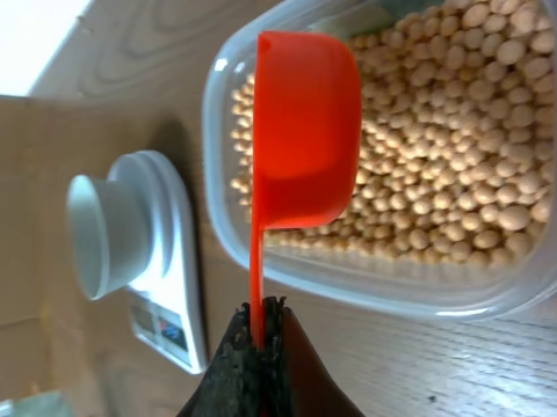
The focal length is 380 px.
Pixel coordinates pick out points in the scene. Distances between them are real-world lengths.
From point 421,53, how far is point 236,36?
84 mm

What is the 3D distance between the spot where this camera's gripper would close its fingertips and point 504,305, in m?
0.07

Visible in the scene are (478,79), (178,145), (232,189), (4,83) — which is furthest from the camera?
(4,83)

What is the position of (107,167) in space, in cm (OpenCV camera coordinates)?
(-24.8, -6.0, 52.7)

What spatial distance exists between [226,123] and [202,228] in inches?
6.70

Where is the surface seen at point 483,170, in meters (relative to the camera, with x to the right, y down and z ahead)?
(0.068, -0.013, 0.129)

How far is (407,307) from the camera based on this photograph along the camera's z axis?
5.11 inches

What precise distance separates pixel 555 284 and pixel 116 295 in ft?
1.82

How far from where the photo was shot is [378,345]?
0.22 metres

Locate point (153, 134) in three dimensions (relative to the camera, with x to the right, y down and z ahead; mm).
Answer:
(-138, -81, 406)

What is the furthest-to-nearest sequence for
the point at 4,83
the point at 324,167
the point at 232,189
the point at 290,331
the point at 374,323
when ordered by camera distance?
the point at 4,83 > the point at 374,323 > the point at 232,189 > the point at 324,167 > the point at 290,331

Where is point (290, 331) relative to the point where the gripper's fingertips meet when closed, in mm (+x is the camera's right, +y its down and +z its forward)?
(9, -9, -18)

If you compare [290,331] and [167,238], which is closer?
[290,331]

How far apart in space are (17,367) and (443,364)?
115.6 cm

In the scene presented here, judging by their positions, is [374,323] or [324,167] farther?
[374,323]

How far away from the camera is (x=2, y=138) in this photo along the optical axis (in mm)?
926

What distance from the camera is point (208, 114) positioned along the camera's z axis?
195 millimetres

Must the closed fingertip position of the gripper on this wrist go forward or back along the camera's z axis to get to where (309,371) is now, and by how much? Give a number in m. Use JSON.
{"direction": "back", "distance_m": 0.030}

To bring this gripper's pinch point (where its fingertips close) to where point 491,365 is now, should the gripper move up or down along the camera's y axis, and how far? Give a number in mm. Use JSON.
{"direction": "down", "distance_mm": 37}

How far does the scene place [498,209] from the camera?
0.13 meters

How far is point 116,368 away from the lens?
576mm

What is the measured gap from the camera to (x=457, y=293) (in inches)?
4.51

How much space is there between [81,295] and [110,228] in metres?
0.48

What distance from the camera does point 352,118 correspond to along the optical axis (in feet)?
0.33

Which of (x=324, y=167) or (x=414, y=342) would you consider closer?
(x=324, y=167)

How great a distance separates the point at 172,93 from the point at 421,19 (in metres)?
0.28

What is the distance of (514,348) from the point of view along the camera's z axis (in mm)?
169
